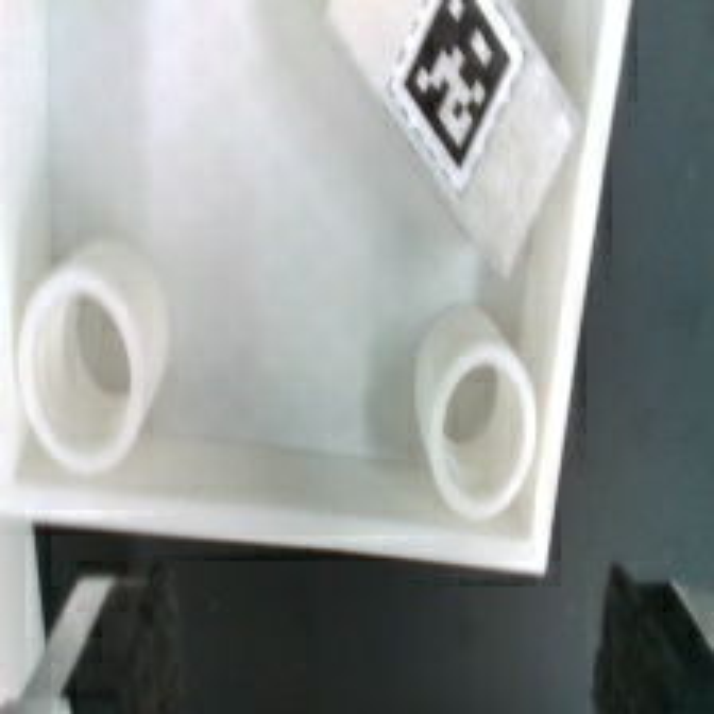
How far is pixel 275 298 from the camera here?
0.555 ft

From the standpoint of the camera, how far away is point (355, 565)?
0.619 ft

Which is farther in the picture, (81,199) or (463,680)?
(463,680)

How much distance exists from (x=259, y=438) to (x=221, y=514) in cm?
2.4

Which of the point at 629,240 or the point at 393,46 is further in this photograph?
the point at 629,240

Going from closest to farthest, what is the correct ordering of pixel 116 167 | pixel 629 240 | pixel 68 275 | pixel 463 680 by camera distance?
pixel 68 275, pixel 116 167, pixel 629 240, pixel 463 680

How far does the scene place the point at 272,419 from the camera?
6.94 inches

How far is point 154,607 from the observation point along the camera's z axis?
0.252ft

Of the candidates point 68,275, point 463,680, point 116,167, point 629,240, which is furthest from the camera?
point 463,680

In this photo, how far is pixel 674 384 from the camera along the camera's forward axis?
0.189 metres

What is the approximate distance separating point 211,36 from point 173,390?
0.066 metres

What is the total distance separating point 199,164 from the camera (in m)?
0.160

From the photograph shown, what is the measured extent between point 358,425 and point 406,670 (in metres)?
0.061

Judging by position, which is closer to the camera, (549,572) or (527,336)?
(527,336)

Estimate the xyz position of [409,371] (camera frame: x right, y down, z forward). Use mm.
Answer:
(17, 4, 179)

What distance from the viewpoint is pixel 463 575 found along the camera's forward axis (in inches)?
7.63

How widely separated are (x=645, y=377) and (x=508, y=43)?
0.317 ft

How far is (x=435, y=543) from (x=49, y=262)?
0.132 metres

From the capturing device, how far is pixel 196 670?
0.621 feet

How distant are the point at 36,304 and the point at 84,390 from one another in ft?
0.096

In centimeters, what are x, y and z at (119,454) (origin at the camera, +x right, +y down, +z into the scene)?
(-7.1, 1.7, 14.8)

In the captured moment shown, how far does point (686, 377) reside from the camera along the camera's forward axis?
0.189 m

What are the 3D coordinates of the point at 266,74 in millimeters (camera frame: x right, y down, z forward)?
(-30, -49, 157)
